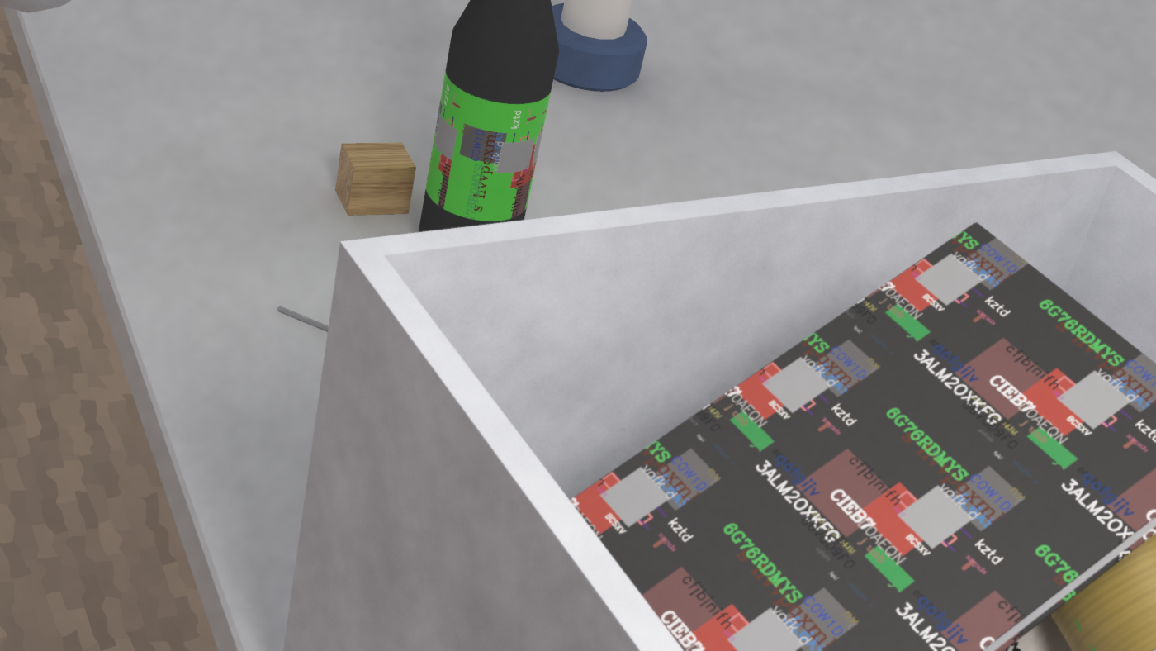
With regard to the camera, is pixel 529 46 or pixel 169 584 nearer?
pixel 529 46

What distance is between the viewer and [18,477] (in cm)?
167.0

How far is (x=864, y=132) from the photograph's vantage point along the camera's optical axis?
125.2 centimetres

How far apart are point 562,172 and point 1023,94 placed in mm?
466

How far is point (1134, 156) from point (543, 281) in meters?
0.838

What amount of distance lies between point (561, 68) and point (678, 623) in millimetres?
743

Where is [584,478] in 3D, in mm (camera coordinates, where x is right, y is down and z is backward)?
(3, 63, -691)

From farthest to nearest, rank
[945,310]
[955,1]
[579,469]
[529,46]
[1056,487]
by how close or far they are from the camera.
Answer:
[955,1]
[529,46]
[579,469]
[945,310]
[1056,487]

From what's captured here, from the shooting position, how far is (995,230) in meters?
0.732

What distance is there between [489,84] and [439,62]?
12.13 inches

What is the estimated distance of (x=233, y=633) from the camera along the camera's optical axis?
2.348 feet

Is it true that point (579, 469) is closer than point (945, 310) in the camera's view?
No

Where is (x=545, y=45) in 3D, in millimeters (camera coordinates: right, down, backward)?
(-18, -152, -912)

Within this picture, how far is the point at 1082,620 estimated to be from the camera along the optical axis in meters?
0.567

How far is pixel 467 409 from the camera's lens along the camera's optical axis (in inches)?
19.98

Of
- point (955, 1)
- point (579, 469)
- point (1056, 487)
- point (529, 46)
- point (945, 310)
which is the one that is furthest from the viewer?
point (955, 1)

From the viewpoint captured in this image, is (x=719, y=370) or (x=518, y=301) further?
(x=719, y=370)

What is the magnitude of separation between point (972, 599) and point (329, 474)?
23.3 centimetres

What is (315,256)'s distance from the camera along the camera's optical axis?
38.06 inches

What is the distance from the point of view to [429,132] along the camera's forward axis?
111.8cm

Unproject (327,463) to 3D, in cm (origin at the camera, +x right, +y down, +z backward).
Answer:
(-9.1, 5.0, -60.9)

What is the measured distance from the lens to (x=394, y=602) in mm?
573

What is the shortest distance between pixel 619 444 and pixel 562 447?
1.12 inches
